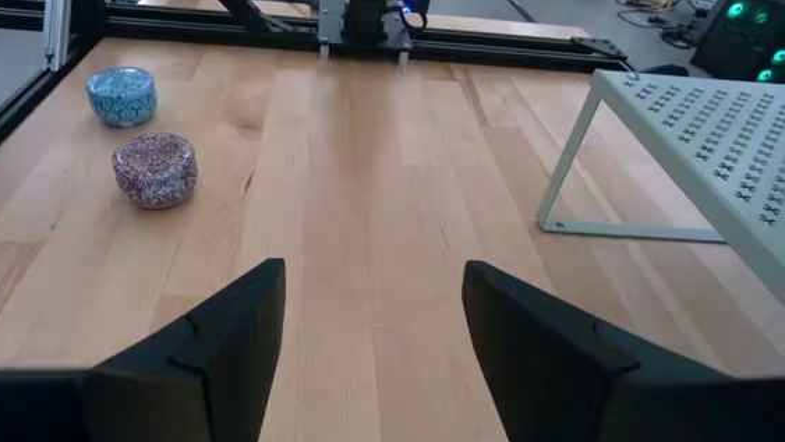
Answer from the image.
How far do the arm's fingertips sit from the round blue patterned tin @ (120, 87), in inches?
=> 16.1 in
